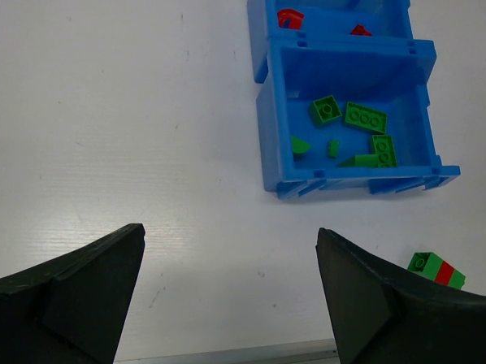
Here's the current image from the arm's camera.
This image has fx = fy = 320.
(1) After mirroring the image top-to-bottom, is the tiny green brick near (334, 144) on the left or right side?
Solution: right
(2) After a vertical cut through the gripper's center, which piece, right or left, should I keep to get rid of the tiny green brick near (334, 144)?
Solution: left
(3) To set a cup down as far from the blue bin near (383, 77) as possible, which side of the image should it go on, right or left?
Solution: left
